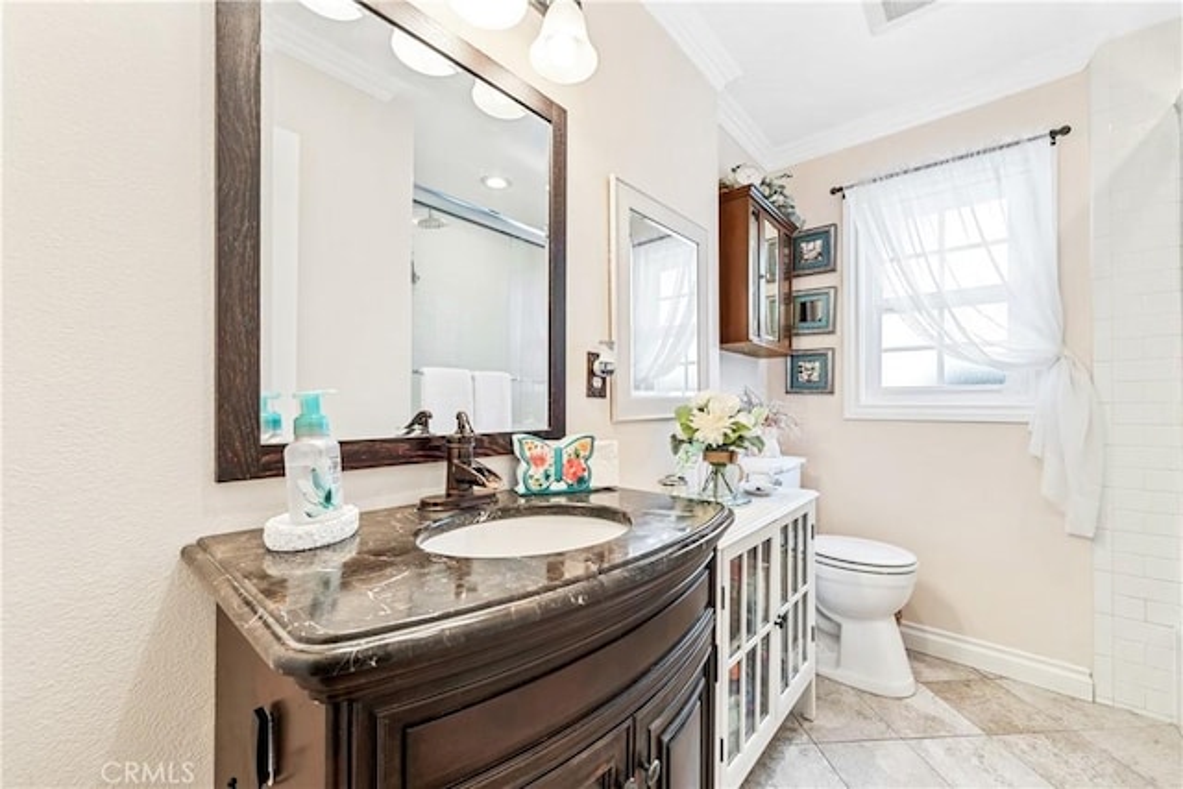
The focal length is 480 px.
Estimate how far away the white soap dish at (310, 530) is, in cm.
67.3
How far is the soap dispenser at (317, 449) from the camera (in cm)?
70.8
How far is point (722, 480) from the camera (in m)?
1.553
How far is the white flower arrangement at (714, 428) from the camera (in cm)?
147.7
